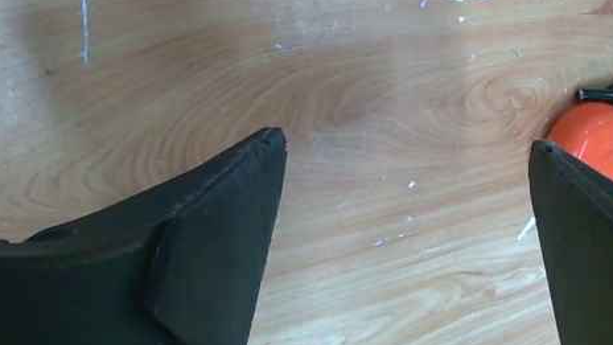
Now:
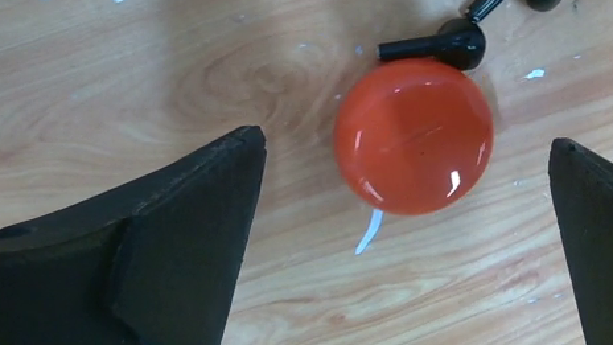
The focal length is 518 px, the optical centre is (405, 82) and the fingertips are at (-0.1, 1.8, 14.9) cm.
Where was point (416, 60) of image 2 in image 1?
[601, 102]
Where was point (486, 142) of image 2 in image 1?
out of view
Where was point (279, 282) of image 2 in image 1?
[468, 256]
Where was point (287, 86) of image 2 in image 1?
[524, 105]
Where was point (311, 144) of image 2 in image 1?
[522, 150]
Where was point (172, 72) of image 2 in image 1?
[470, 78]
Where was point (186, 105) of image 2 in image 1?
[468, 105]
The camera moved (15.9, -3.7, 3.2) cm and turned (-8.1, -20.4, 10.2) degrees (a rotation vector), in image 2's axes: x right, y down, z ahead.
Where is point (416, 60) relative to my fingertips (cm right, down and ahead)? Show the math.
Match in image 1: (601, 102)
Lens distortion: small
Without the rotation = (601, 102) rotated by (8.1, 20.4, -10.2) degrees = (854, -40)
Shift in x = 854 - 416 = 438 px
Pixels from centre = 854 - 405 = 449 px
Depth = (focal length · move right - pixels from centre · move ahead) / shift = (518 · 15.9 - 449 · 3.2) / 438 = (8236.2 - 1436.8) / 438 = 6799.4 / 438 = 15.5 cm
Right of the camera = (x - centre x) · depth / focal length = (416 - 405) · 15.5 / 518 = 0.3 cm
Down from the camera = (y - centre y) · depth / focal length = (60 - 82) · 15.5 / 518 = -0.7 cm
Offset = (right, down, depth) - fingertips = (0.3, -0.7, 15.5) - (-0.1, 1.8, 14.9) = (0.4, -2.5, 0.6) cm
Would the fingertips close on that exact spot? no
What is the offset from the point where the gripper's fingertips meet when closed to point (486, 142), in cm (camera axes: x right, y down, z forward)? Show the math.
Match in image 1: out of view, so can't triangulate
Estimated depth ≈ 15.5 cm
Right of the camera = (x - centre x) · depth / focal length = (486 - 405) · 15.5 / 518 = 2.4 cm
Down from the camera = (y - centre y) · depth / focal length = (142 - 82) · 15.5 / 518 = 1.8 cm
Offset = (right, down, depth) - fingertips = (2.4, 1.8, 15.5) - (-0.1, 1.8, 14.9) = (2.5, 0.0, 0.6) cm
Would the fingertips close on that exact spot? maybe
